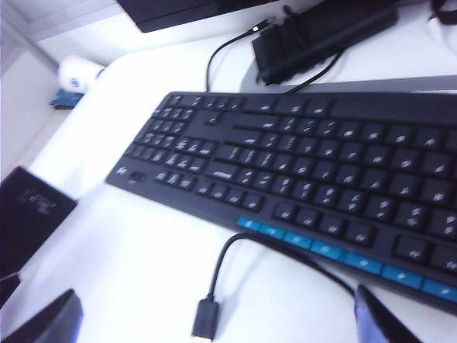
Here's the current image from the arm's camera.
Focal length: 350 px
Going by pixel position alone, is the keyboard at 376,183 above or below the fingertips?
above
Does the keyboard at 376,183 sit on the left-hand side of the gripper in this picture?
nope
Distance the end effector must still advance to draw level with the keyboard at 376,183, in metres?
0.131 m
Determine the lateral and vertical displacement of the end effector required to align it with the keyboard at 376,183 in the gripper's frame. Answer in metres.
right 0.089 m, down 0.058 m
